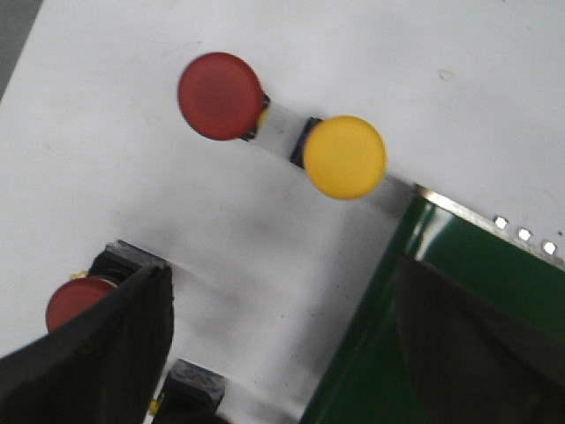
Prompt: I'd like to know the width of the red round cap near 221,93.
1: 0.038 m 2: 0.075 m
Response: 1

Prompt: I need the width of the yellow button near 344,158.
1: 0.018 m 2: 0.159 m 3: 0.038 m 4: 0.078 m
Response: 3

